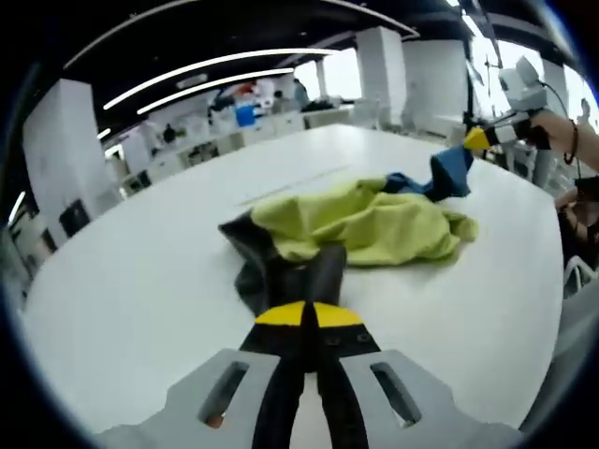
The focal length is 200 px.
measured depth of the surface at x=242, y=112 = 2.03 meters
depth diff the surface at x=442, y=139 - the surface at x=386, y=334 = 3.16 meters
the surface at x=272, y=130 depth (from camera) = 2.15 meters
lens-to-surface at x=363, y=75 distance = 3.57 meters
